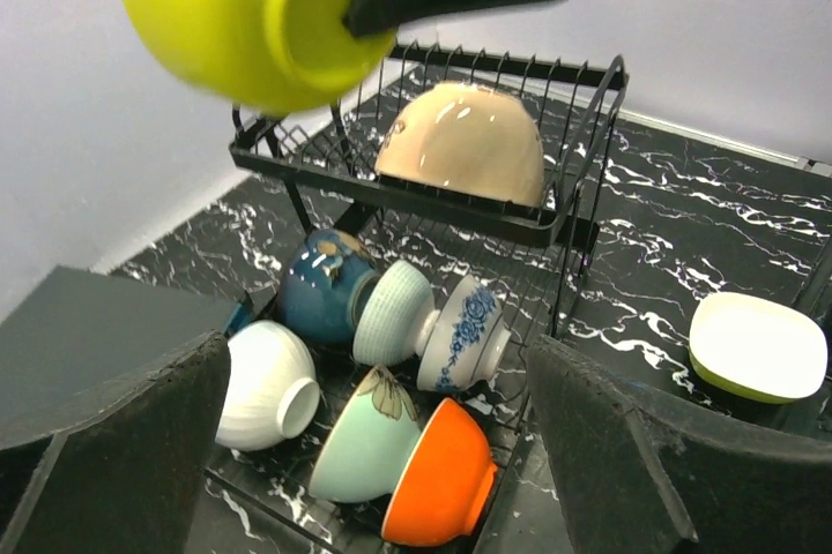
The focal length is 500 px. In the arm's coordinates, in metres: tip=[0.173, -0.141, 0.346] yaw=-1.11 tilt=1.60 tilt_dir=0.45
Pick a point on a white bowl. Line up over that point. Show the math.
White bowl: pixel (273, 387)
Going straight down, the gripper lands: below the image
Gap right in the image ~ -0.119 m
Gap up in the image ~ 0.127 m
Image right, in the arm's axes = (cos(yaw), sin(yaw)) = (cos(-1.11), sin(-1.11)) = (0.445, -0.896)
Image up, in the arm's axes = (-sin(yaw), cos(yaw)) = (0.896, 0.445)
Move = gap right * image right + gap up * image up = -0.119 * (0.445, -0.896) + 0.127 * (0.896, 0.445) = (0.061, 0.163) m
New position = tip + move = (0.173, -0.141) + (0.061, 0.163) = (0.234, 0.022) m
Distance to move = sqrt(0.061**2 + 0.163**2) = 0.174 m
Lined up already (within 0.02 m)? 0.174 >= 0.02, so no
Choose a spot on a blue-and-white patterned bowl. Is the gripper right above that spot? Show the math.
Blue-and-white patterned bowl: pixel (470, 334)
Going straight down, the gripper lands: below the image
Gap right in the image ~ 0.050 m
Gap up in the image ~ 0.161 m
Image right, in the arm's axes = (cos(yaw), sin(yaw)) = (cos(-1.11), sin(-1.11)) = (0.445, -0.896)
Image up, in the arm's axes = (-sin(yaw), cos(yaw)) = (0.896, 0.445)
Move = gap right * image right + gap up * image up = 0.050 * (0.445, -0.896) + 0.161 * (0.896, 0.445) = (0.167, 0.027) m
New position = tip + move = (0.173, -0.141) + (0.167, 0.027) = (0.340, -0.114) m
Distance to move = sqrt(0.167**2 + 0.027**2) = 0.169 m
Lined up (within 0.02 m)? 0.169 >= 0.02, so no
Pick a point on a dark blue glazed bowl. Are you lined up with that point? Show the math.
Dark blue glazed bowl: pixel (331, 276)
Going straight down, the gripper lands: below the image
Gap right in the image ~ -0.073 m
Gap up in the image ~ 0.231 m
Image right, in the arm's axes = (cos(yaw), sin(yaw)) = (cos(-1.11), sin(-1.11)) = (0.445, -0.896)
Image up, in the arm's axes = (-sin(yaw), cos(yaw)) = (0.896, 0.445)
Move = gap right * image right + gap up * image up = -0.073 * (0.445, -0.896) + 0.231 * (0.896, 0.445) = (0.174, 0.168) m
New position = tip + move = (0.173, -0.141) + (0.174, 0.168) = (0.347, 0.027) m
Distance to move = sqrt(0.174**2 + 0.168**2) = 0.242 m
Lined up (within 0.02 m)? 0.242 >= 0.02, so no
